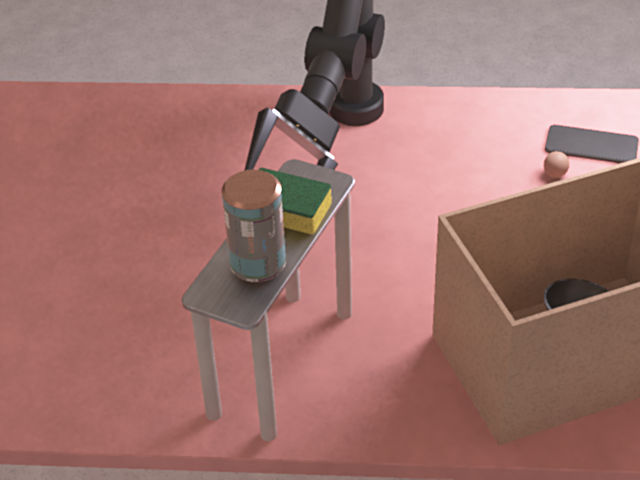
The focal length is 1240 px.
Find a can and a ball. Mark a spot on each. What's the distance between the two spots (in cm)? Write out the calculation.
Can: pixel (254, 225), depth ~ 137.3 cm
Ball: pixel (556, 164), depth ~ 188.2 cm
Gap across the image ~ 44.3 cm
Depth gap = 188.2 - 137.3 = 50.9 cm
Straight-line distance = sqrt(gap across the image**2 + depth gap**2) = sqrt(44.3**2 + 50.9**2) = 67.5 cm
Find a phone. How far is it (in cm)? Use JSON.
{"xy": [592, 144], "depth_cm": 195.2}
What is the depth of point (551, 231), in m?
1.621
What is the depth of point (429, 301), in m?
1.728
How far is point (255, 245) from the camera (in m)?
1.394
